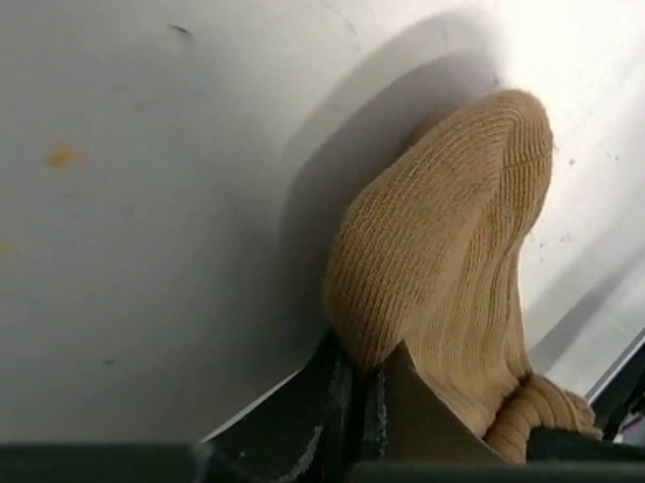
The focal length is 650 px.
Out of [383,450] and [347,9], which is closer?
[383,450]

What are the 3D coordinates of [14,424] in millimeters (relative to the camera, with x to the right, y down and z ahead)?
(-46, 28, 101)

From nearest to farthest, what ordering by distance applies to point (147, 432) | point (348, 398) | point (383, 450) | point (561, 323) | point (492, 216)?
1. point (383, 450)
2. point (348, 398)
3. point (147, 432)
4. point (492, 216)
5. point (561, 323)

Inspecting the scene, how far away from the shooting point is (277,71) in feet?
0.336

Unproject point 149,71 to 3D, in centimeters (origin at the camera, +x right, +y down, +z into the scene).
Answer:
(-2.2, -2.2, 8.8)

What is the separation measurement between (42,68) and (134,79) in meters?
0.012

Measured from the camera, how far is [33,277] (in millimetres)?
92

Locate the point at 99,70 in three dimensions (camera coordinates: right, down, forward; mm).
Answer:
(-27, -21, 83)

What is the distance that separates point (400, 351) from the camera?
11.9 centimetres

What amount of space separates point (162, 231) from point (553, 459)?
182 mm

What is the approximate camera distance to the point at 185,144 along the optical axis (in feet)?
0.321

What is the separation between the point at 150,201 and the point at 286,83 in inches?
1.11

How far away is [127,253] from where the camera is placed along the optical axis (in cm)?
10.0

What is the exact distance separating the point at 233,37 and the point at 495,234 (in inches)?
3.59

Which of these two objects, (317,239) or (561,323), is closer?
(317,239)

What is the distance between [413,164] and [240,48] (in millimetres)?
42

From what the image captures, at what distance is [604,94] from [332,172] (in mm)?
115

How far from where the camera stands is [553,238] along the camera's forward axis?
222mm

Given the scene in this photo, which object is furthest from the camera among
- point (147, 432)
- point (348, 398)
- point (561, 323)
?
point (561, 323)

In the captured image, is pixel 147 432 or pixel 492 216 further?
pixel 492 216

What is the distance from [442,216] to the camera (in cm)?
12.9

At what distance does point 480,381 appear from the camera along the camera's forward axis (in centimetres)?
20.3

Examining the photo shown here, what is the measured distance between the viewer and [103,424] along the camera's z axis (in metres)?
0.114
